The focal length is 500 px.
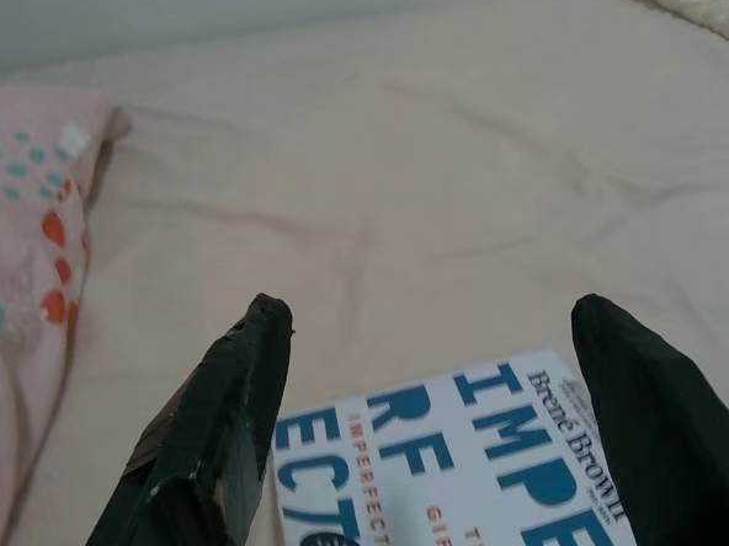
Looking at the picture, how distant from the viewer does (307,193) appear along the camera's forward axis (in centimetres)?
47.9

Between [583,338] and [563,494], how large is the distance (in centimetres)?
20.5

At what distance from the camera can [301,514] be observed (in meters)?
0.275

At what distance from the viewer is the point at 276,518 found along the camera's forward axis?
0.279 m

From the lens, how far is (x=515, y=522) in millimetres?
260

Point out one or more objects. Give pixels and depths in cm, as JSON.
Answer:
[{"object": "book", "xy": [473, 456], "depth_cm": 28.6}]

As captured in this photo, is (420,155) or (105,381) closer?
(105,381)

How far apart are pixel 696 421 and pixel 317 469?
10.07 inches

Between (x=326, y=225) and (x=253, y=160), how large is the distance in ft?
0.457

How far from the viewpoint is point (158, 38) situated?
0.819 m

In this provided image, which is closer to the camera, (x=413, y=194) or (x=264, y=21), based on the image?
(x=413, y=194)

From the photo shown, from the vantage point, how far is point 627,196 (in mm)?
430

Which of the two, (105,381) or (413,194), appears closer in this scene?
(105,381)

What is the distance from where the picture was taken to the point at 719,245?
380 millimetres

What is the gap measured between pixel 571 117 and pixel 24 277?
1.667 ft

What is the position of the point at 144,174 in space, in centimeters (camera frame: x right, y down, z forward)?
(-22.8, -10.3, 53.2)

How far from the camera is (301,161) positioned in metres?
0.517

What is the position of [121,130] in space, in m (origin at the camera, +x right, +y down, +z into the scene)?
(-0.277, -0.162, 0.583)
